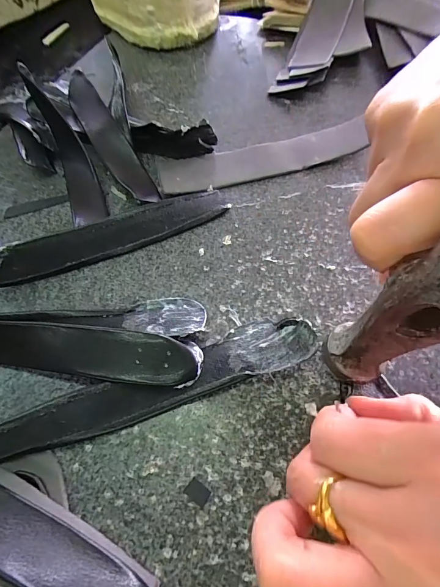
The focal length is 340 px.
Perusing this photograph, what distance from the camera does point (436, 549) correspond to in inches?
3.49

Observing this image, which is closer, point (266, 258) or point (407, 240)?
point (407, 240)

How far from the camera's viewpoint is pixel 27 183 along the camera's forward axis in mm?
265

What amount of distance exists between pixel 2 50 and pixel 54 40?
0.064 meters

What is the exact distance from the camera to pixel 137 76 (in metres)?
0.336

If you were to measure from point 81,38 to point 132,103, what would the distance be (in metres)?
0.224

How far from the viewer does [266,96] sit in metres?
0.302

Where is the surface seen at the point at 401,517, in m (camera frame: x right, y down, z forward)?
(0.051, 0.063, 0.096)

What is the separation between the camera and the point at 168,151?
0.267 m

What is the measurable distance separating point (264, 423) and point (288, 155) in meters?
0.191

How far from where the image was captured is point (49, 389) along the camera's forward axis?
181mm

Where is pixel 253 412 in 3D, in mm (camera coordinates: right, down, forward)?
(16, 59, 168)

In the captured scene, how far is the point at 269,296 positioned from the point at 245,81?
23.3cm

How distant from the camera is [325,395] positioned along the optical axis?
0.170m

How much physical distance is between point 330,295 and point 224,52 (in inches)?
11.74

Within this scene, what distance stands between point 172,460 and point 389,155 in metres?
0.159

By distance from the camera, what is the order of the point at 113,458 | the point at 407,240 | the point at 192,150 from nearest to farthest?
the point at 407,240 < the point at 113,458 < the point at 192,150

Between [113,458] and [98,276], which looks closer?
[113,458]

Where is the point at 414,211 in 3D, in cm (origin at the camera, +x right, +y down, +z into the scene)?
(6.1, -2.6, 10.8)

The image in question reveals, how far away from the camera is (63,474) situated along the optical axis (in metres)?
0.160

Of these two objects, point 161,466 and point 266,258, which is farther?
point 266,258

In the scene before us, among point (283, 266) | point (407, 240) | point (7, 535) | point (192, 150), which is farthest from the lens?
point (192, 150)

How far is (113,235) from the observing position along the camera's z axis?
218mm
